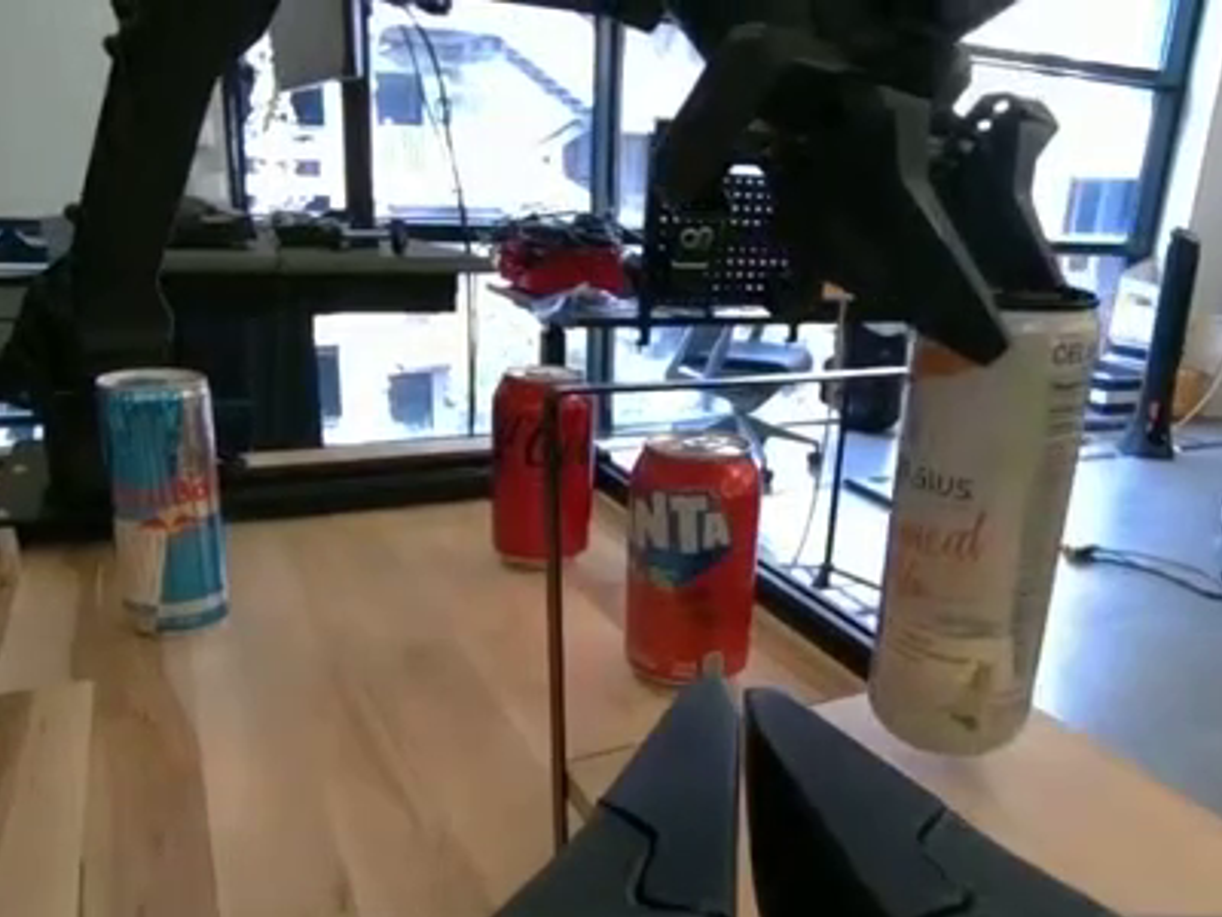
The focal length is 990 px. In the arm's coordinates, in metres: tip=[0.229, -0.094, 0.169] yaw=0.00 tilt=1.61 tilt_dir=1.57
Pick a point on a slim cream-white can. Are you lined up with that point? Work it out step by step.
Slim cream-white can: pixel (985, 505)
Spot straight below the gripper: below the image
Offset right in the image ≈ 0.091 m
Offset up in the image ≈ 0.198 m
Image right, in the arm's axes = (cos(yaw), sin(yaw)) = (cos(0.00), sin(0.00)) = (1.000, 0.000)
Image up, in the arm's axes = (-sin(yaw), cos(yaw)) = (0.000, 1.000)
Move = offset right * image right + offset up * image up = 0.091 * (1.000, 0.000) + 0.198 * (0.000, 1.000) = (0.091, 0.198) m
New position = tip + move = (0.229, -0.094) + (0.091, 0.198) = (0.320, 0.104) m
Distance to move = sqrt(0.091^2 + 0.198^2) = 0.218 m
Lined up (within 0.02 m)? 0.218 >= 0.02, so no
